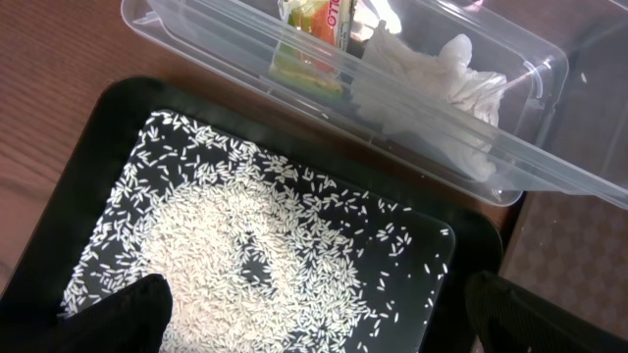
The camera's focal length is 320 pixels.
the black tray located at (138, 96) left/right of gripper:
left
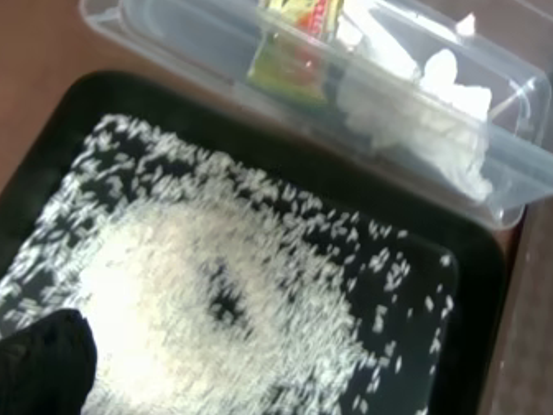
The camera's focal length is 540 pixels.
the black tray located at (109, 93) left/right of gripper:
left
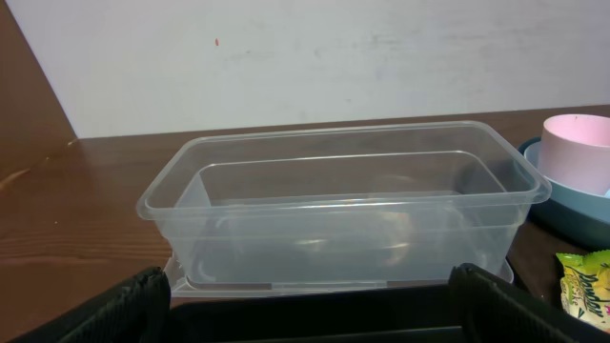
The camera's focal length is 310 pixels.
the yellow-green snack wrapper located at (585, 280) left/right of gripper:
right
